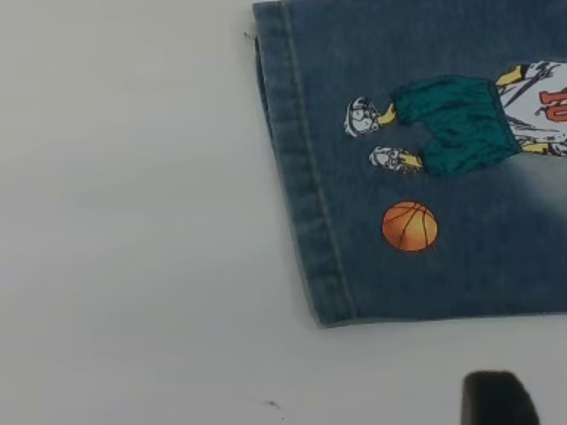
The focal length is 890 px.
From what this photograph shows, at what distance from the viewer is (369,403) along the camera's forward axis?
0.393 meters

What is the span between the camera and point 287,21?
0.508m

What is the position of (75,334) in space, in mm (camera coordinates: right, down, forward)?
(-96, 57, 422)

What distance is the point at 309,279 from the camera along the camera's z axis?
42.5 centimetres

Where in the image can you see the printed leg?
(513, 192)

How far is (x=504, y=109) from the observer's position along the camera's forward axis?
46.6 centimetres

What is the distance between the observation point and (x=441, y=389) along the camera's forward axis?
39.4 centimetres

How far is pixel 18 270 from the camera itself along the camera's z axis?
443mm

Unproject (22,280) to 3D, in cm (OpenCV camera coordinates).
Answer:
(-12.5, 3.3, 44.0)

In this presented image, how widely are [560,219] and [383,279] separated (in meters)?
0.092

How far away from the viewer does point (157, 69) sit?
503 millimetres

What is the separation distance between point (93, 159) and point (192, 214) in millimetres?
65

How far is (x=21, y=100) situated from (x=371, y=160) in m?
0.194

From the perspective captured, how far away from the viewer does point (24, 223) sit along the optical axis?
17.99 inches
